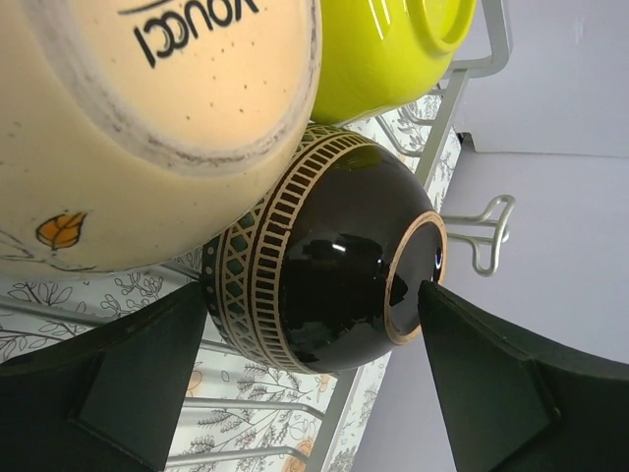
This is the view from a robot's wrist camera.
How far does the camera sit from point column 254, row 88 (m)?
It's about 0.06 metres away.

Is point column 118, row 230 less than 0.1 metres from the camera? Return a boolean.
true

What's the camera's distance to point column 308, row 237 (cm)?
Estimated at 13 centimetres.

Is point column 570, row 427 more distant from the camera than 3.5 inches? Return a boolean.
false

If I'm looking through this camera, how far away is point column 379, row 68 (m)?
0.14 metres, roughly.

